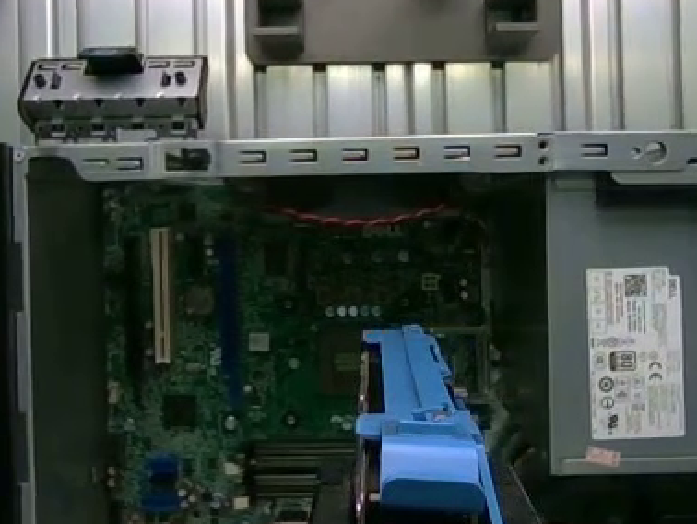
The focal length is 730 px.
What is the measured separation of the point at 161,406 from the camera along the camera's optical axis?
478mm

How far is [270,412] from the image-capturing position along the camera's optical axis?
1.563 feet

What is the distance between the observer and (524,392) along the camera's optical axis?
0.387m

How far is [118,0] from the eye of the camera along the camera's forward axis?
0.482 meters

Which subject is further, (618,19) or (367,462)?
(618,19)

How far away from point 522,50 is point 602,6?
6.3 cm

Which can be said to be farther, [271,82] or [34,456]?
[271,82]

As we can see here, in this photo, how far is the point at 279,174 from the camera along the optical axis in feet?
1.026

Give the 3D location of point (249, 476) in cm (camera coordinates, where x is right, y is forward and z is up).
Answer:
(-6.2, 47.3, -13.5)

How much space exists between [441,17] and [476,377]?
233 millimetres

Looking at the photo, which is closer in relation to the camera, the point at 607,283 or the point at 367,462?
the point at 367,462

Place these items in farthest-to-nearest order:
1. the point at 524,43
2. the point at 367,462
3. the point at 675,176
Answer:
the point at 524,43
the point at 675,176
the point at 367,462

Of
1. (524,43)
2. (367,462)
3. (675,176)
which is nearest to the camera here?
(367,462)

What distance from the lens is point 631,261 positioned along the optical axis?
1.069 feet

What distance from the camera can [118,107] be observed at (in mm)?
354

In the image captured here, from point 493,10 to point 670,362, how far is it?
0.817ft

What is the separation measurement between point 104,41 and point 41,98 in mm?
149

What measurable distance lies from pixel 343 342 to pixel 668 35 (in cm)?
29.7

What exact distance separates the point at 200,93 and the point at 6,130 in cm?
20.9

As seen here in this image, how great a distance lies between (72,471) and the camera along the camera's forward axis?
0.411 meters

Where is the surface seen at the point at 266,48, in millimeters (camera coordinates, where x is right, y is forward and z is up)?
(-54, 472, 140)

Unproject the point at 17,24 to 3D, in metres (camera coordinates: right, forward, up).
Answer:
(-0.223, 0.484, 0.160)

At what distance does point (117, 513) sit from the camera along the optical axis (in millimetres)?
483
